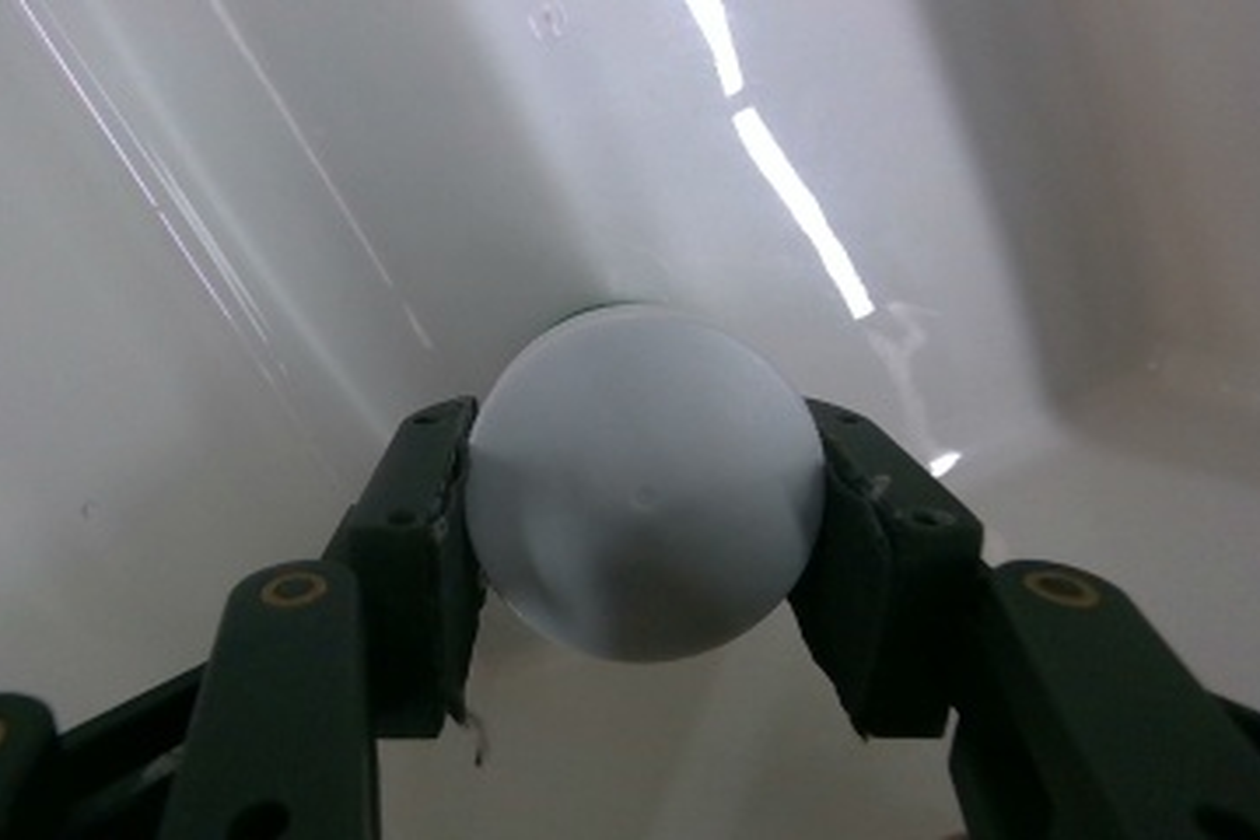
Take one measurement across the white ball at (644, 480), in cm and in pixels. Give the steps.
True span ≈ 3.8 cm
Endpoints: (576, 645), (708, 328)
Apparent span = √((708 - 576)² + (645 - 328)²) = 343 px
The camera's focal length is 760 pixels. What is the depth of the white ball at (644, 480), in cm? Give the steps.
Depth = focal length · true span / apparent span = 760 · 3.8 / 343 = 8.4 cm
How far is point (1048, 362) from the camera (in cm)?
13.9
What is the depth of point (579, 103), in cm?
12.6
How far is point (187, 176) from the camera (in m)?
0.130
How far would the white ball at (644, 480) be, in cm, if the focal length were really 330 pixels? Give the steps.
Depth = focal length · true span / apparent span = 330 · 3.8 / 343 = 3.7 cm
